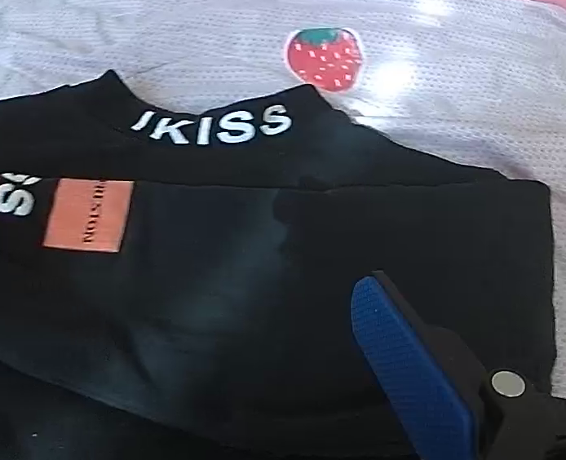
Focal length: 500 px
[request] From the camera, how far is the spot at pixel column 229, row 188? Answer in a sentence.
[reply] Seen from the camera, the spot at pixel column 229, row 188 lies at a depth of 258 mm.
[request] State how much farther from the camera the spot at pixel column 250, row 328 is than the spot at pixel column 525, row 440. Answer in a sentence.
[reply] Depth-wise, the spot at pixel column 250, row 328 exceeds the spot at pixel column 525, row 440 by 140 mm.
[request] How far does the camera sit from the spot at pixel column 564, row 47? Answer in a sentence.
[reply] The z-distance from the camera to the spot at pixel column 564, row 47 is 385 mm.
